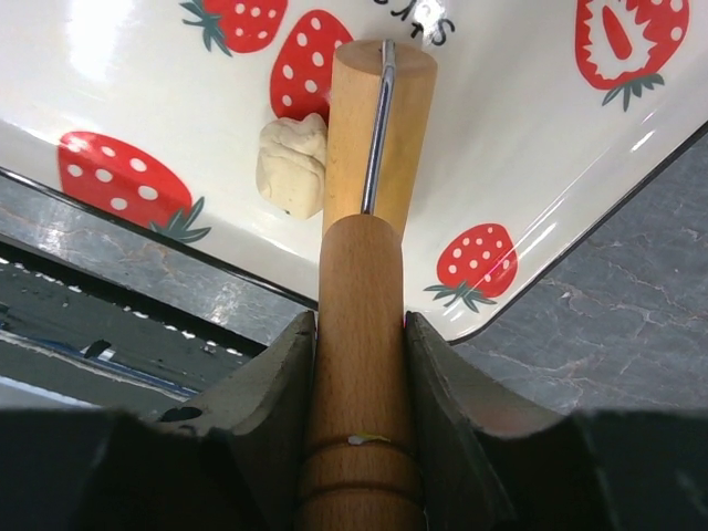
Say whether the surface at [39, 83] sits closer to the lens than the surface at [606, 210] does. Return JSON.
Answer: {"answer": true}
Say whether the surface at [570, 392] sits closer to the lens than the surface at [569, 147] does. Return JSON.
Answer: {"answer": false}
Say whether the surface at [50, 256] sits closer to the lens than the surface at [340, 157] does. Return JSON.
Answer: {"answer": false}
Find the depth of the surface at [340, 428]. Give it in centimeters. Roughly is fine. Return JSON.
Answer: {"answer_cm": 11}
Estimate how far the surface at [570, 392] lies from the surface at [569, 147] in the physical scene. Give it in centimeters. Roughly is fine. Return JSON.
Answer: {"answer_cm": 22}
